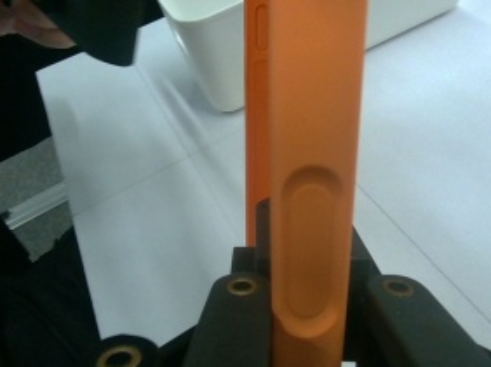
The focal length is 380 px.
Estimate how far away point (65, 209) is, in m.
1.195
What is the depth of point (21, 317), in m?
0.282
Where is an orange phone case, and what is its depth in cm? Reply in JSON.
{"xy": [316, 26], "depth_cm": 5.3}
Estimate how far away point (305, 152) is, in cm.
5.9
